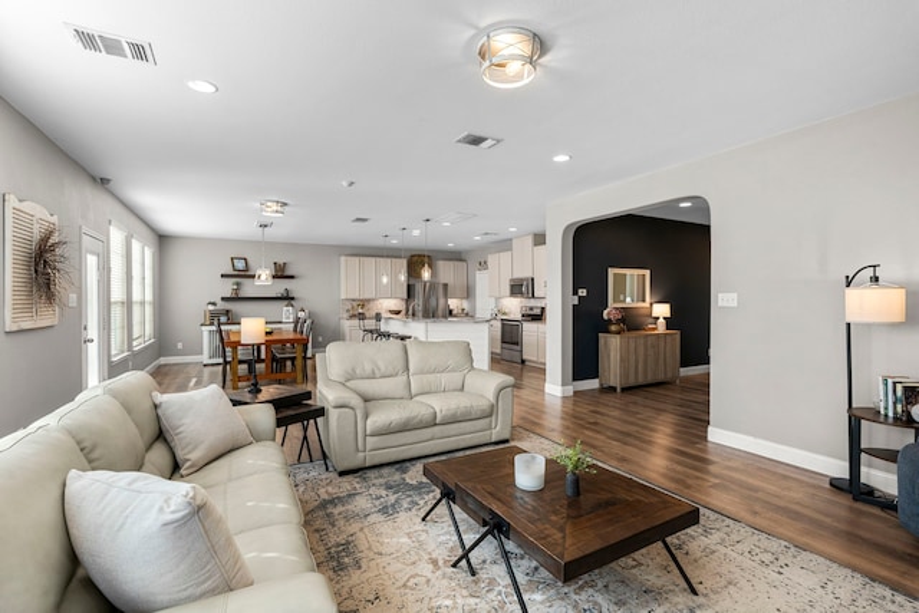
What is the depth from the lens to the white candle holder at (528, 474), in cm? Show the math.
Edges: (530, 452), (530, 491)
Real size across the line of sight ≈ 18.3 cm
Size in pixels = 491 − 452 = 39 px
Focal length ≈ 460 px
Distance = focal length × real size ÷ size in pixels = 460 × 18.3 ÷ 39 = 215.8 cm
